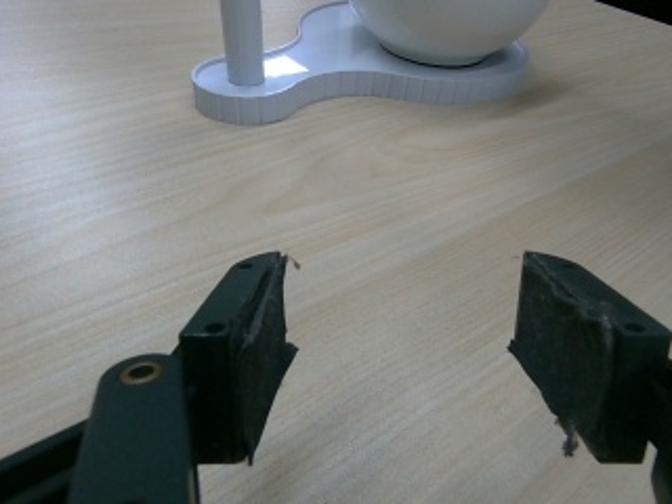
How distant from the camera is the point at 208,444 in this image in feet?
0.239

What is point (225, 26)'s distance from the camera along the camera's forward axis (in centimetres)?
22.8

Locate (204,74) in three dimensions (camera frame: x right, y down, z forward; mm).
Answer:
(-70, -95, 248)

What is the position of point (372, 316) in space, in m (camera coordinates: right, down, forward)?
(0.013, 0.021, 0.152)

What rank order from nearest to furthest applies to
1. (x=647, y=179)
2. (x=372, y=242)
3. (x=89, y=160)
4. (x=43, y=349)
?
1. (x=43, y=349)
2. (x=372, y=242)
3. (x=89, y=160)
4. (x=647, y=179)

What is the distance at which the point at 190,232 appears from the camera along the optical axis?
0.176 meters

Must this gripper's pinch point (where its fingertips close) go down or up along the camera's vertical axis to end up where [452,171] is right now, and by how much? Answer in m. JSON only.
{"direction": "up", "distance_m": 0.047}

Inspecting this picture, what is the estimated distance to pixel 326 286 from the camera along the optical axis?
160mm

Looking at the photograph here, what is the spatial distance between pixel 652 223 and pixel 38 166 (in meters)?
0.273

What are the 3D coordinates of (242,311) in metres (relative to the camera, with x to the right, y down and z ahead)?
(-0.015, 0.010, 0.076)

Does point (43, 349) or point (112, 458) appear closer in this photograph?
point (112, 458)

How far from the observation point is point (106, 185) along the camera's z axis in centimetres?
19.4

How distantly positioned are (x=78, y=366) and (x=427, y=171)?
6.37 inches

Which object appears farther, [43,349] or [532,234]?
[532,234]

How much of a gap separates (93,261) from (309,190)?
0.087 metres

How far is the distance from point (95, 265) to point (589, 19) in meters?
0.512

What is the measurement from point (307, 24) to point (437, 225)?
21.3 centimetres

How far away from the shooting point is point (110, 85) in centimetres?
26.1

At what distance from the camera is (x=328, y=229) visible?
182mm

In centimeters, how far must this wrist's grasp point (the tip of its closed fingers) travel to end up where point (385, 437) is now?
4.3

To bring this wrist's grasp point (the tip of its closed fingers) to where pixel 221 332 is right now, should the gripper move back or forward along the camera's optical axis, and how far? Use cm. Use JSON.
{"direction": "back", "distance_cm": 4.3}

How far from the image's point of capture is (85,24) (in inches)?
12.83

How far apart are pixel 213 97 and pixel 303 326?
0.474 feet

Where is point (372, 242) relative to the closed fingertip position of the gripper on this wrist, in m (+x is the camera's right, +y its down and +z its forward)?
(-0.002, -0.011, 0.066)

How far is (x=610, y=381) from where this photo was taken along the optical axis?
6.7cm

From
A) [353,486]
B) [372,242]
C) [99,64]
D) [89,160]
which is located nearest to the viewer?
[353,486]

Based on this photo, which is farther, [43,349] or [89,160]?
[89,160]
